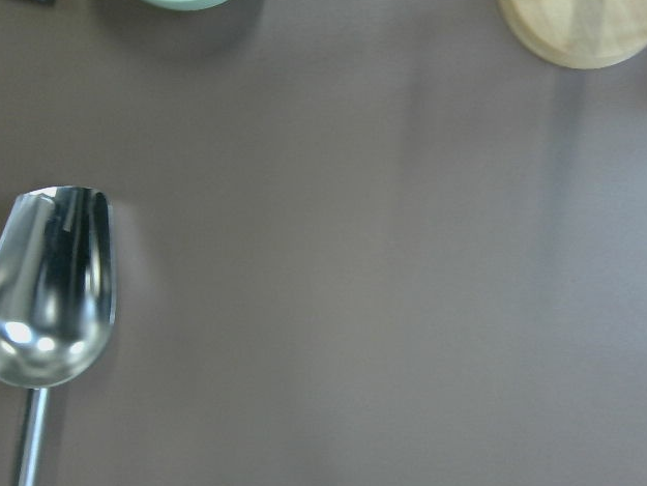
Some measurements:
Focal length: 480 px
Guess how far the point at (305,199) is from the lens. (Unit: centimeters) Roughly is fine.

37 centimeters

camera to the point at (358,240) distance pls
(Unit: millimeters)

377 millimeters

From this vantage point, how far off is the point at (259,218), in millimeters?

373 millimeters

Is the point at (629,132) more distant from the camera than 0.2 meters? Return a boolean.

true

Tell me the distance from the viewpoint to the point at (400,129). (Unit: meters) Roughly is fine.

0.38 meters

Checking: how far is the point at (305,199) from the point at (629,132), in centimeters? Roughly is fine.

27 centimeters

